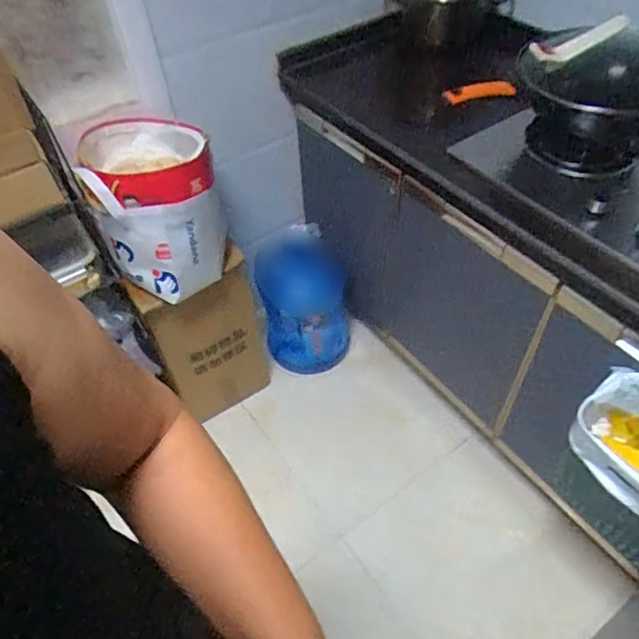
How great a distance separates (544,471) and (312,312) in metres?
0.66

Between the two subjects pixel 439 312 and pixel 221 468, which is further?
pixel 439 312

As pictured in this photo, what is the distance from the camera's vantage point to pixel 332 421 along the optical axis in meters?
1.55

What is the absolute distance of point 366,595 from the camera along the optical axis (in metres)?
1.26

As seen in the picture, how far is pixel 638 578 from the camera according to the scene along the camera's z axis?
108.9cm

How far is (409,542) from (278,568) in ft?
3.41

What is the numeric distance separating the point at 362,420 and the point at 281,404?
0.24 meters

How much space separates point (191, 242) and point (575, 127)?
0.71m

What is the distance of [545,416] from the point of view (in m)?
1.14

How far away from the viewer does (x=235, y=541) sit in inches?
14.68

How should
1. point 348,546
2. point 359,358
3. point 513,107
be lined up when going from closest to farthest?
point 513,107 < point 348,546 < point 359,358

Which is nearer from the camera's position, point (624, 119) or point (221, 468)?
point (221, 468)

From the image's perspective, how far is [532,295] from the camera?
0.99 metres

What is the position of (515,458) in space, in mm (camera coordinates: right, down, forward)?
(465, 331, 1276)

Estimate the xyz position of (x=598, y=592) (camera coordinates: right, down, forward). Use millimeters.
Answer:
(576, 563, 1108)

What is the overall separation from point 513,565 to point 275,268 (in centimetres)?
89.5

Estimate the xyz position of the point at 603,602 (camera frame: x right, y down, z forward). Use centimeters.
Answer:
(57.7, 57.5, 109.1)

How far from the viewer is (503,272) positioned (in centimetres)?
103.3

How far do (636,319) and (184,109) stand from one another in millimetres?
1123

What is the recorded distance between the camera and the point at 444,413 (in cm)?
147.1

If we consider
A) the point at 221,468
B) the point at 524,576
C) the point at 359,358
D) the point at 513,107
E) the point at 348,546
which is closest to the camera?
the point at 221,468

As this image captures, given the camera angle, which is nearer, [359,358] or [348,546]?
[348,546]

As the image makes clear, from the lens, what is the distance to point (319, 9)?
805mm
